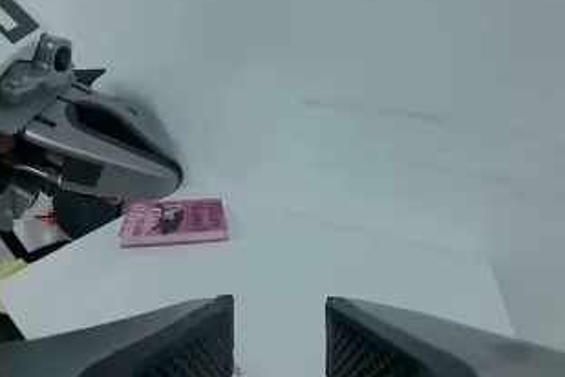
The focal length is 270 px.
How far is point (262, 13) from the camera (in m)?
0.66
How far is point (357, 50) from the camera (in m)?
0.60
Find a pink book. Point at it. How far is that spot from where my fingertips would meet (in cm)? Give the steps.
Where the fingertips would meet: at (262, 300), depth ≈ 10.7 cm
Pink book: at (174, 222), depth ≈ 65.9 cm
Ahead = object depth − fingertip depth = 65.9 − 10.7 = 55.2 cm
Right of the fingertips ≈ -25.4 cm
Down from the fingertips ≈ 7.6 cm
Straight-line distance = √(ahead² + right² + down²) = √(55.2² + (-25.4)² + 7.6²) = 61.2 cm
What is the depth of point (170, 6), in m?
0.76
